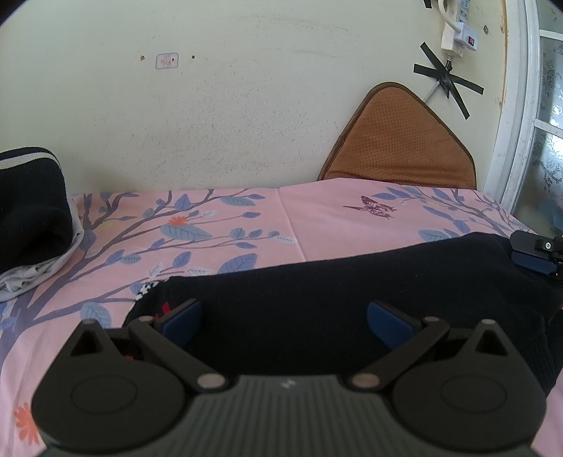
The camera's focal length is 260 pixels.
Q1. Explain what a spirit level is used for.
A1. A spirit level is used to check whether a surface is perfectly horizontal or vertical.

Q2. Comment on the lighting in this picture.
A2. Bright enough to see clearly

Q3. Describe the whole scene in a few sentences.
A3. A bed covered with a pink sheet patterned with leafy branches and flowers stands against a pale wall, with a brown curved headboard behind it. A dark cloth lies across the bed, and black gripper parts with blue pads reach in at the bottom of the view. Dark and white fabric is piled at the left, and a white-framed window or door is at the right.

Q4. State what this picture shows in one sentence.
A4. A gripper with blue pads is over a dark cloth on a bed with a pink floral sheet.

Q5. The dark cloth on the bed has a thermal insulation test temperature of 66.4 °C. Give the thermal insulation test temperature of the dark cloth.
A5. 66.4 °C

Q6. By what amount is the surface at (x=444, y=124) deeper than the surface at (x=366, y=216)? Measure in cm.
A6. 10.1

